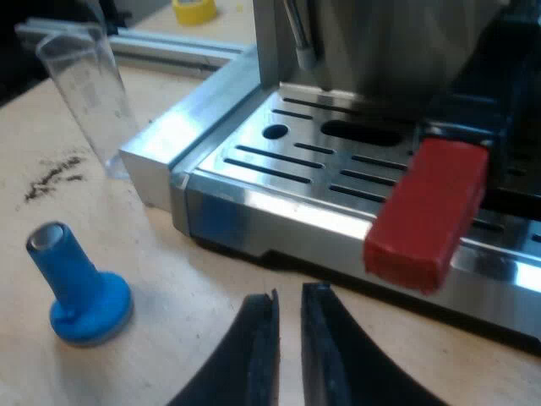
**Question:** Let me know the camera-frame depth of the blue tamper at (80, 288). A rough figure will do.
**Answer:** 31 cm

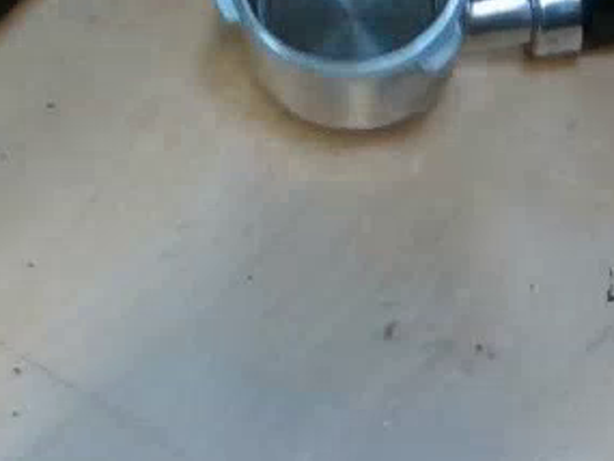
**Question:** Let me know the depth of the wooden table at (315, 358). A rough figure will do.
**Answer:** 32 cm

